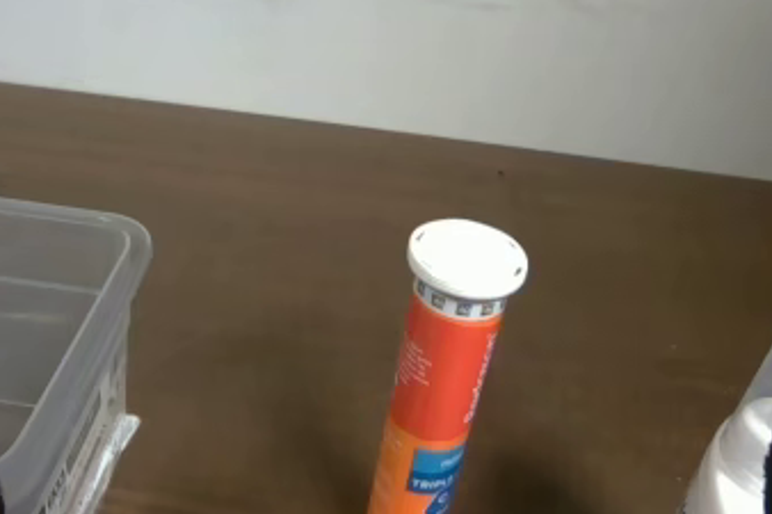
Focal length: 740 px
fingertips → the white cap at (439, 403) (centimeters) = 13
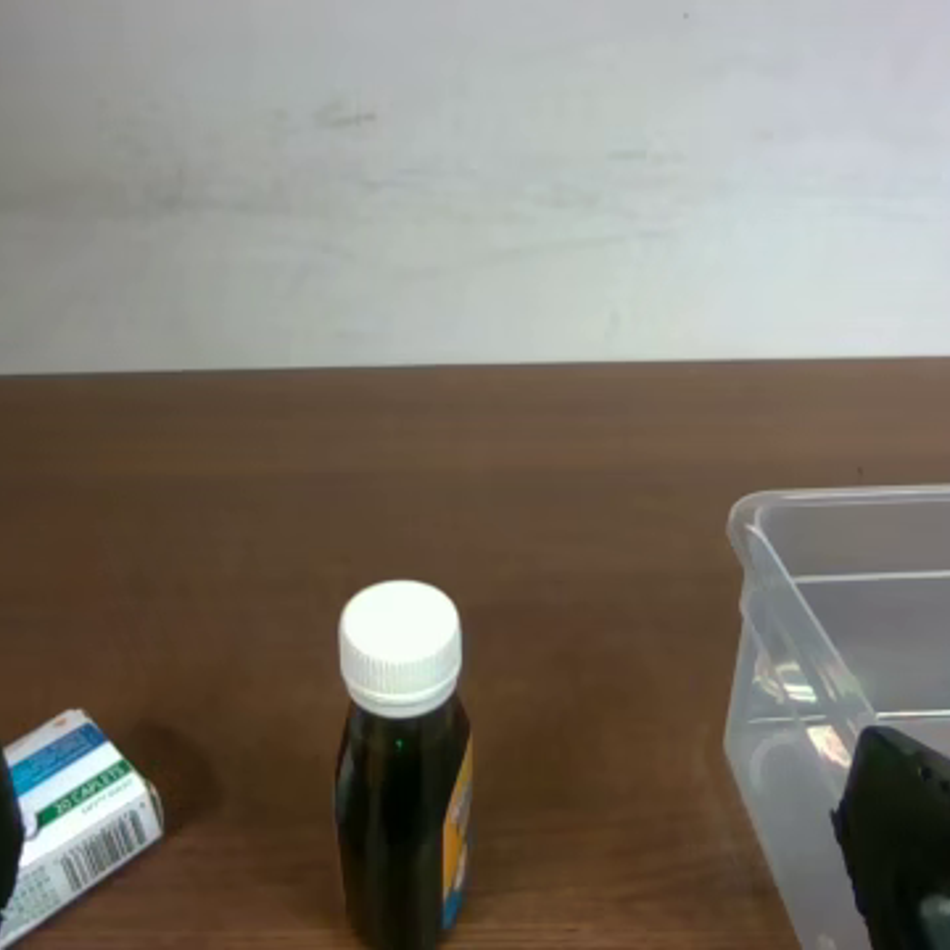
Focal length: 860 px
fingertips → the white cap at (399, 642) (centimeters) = 11
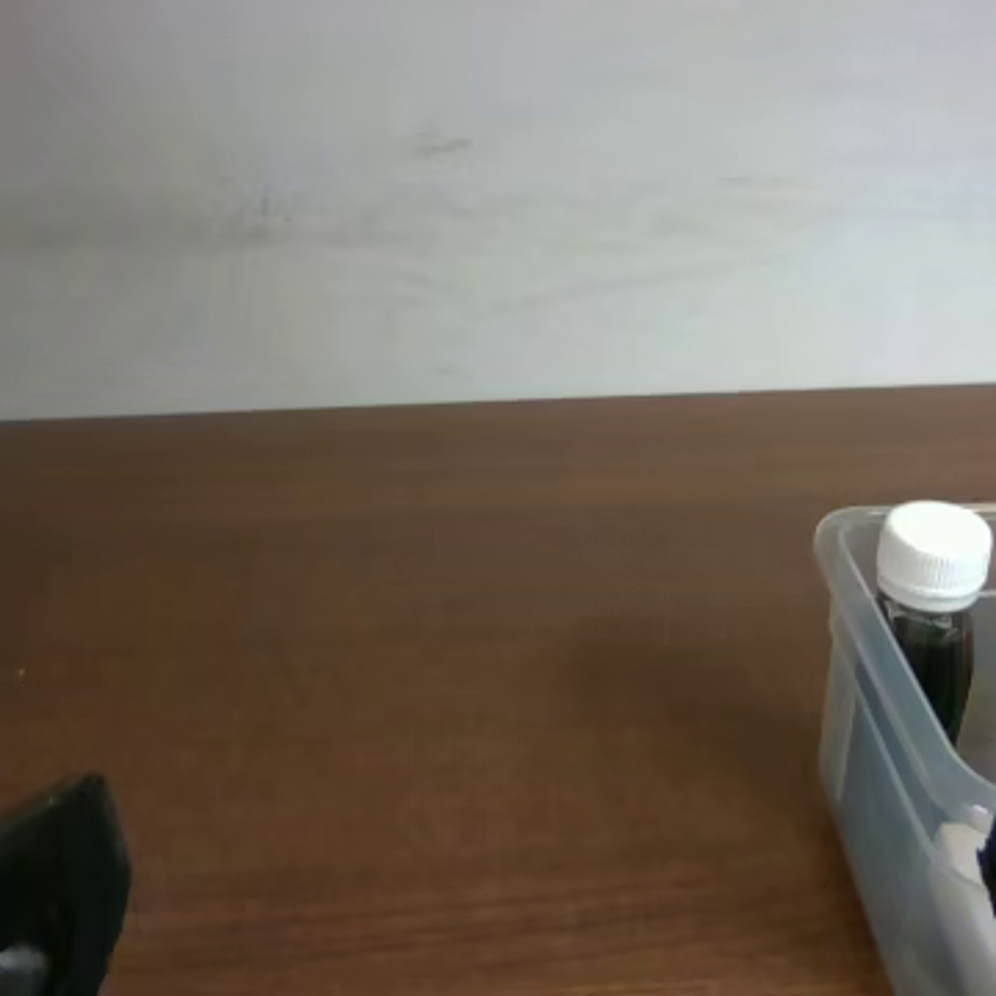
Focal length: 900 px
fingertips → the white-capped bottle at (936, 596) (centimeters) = 19
